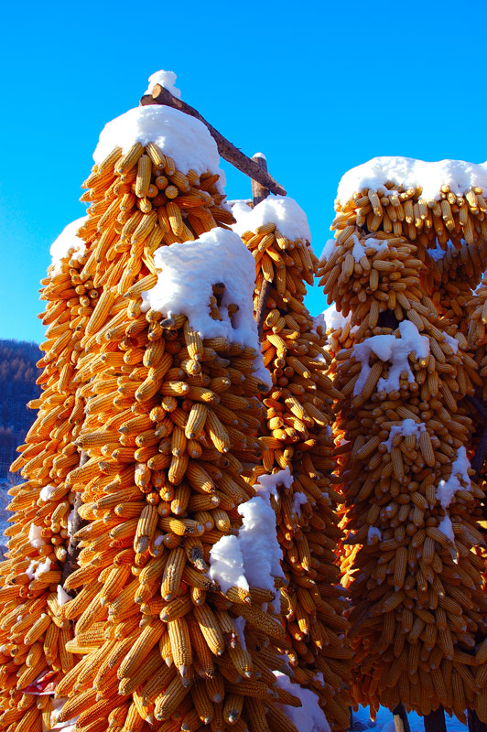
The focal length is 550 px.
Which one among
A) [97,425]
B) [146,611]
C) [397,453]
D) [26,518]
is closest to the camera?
[146,611]

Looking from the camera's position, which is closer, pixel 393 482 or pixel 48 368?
pixel 48 368

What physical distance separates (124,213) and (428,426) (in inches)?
90.9

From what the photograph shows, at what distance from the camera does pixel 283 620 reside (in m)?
2.74

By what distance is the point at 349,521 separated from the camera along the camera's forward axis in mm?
3984

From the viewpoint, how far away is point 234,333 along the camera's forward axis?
2227mm

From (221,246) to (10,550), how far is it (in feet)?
6.18

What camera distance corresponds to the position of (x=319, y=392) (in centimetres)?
312

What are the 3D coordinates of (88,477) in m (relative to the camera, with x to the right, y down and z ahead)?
(-0.57, 0.41, 1.99)

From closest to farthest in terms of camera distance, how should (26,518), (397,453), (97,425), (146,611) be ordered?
(146,611) → (97,425) → (26,518) → (397,453)

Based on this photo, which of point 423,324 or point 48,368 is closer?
point 48,368

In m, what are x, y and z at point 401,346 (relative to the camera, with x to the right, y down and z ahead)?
(1.04, -0.13, 3.59)

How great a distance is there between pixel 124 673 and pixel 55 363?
1670mm

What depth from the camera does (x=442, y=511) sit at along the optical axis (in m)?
3.44

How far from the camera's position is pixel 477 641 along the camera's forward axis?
11.2 feet

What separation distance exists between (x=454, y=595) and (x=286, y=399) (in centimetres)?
162

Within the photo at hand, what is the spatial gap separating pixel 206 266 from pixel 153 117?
0.78m

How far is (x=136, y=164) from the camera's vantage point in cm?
231

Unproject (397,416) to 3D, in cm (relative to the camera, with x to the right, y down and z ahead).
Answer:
(100, 33, 354)

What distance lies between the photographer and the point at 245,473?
215cm

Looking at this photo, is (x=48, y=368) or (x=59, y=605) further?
(x=48, y=368)

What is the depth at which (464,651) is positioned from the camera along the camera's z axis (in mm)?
3375

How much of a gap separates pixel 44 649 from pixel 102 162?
209cm
